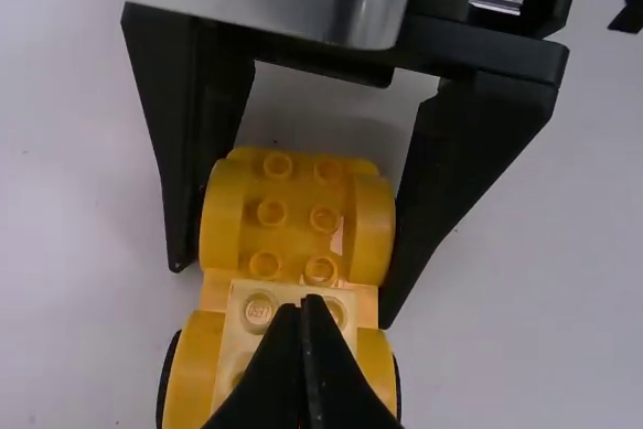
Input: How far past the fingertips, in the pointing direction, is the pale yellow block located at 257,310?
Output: 0.007 meters
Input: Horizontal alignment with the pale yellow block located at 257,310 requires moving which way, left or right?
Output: left
